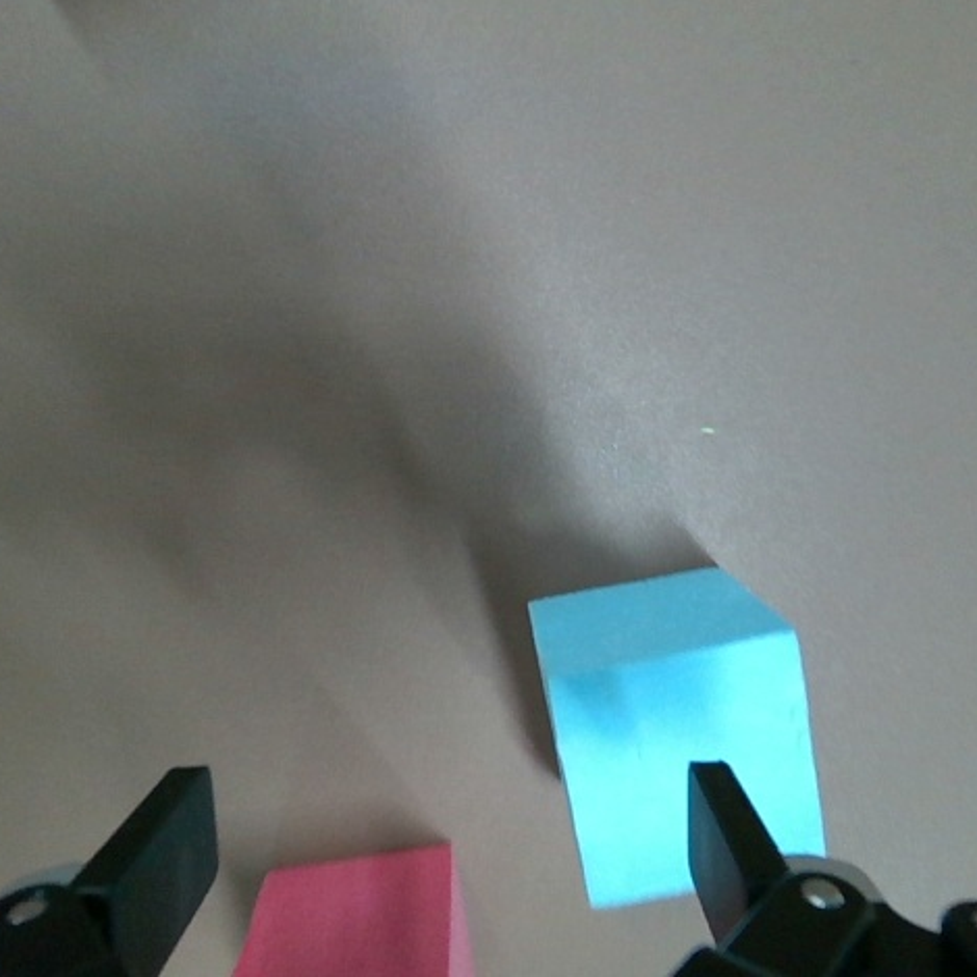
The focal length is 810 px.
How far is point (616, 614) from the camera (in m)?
0.214
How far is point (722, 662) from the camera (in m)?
0.183
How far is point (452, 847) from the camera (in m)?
0.245
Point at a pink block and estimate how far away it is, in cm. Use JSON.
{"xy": [373, 915], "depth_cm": 21.6}
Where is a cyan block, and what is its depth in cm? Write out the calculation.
Pixel: (674, 670)
Edges: (560, 757), (807, 707)
Size in the image = sqrt((807 - 560)**2 + (757 - 707)**2) = 252 px
Physical size ~ 5.8 cm
Depth = focal length * physical size / size in the image = 810 * 5.8 / 252 = 18.6 cm
